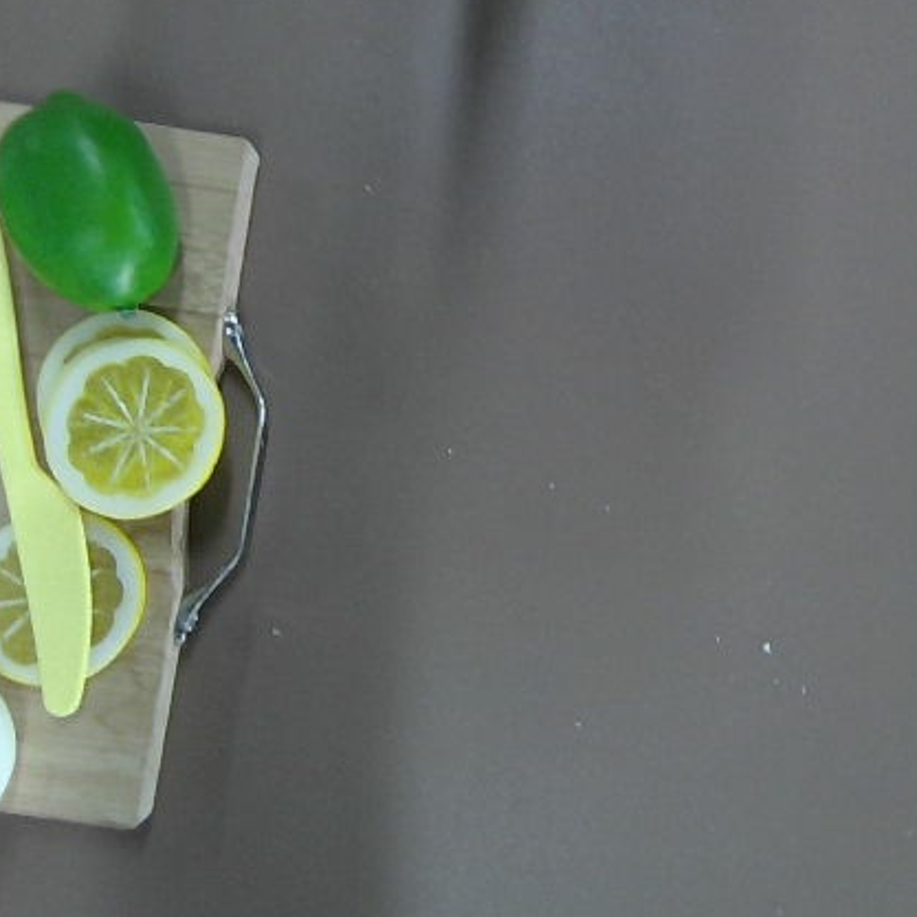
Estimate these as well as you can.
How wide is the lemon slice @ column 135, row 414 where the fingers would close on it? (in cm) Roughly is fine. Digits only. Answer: 6
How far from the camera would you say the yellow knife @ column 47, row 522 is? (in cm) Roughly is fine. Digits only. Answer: 34
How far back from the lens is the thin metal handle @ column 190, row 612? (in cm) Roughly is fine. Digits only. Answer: 35
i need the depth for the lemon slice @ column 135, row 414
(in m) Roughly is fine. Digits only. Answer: 0.34
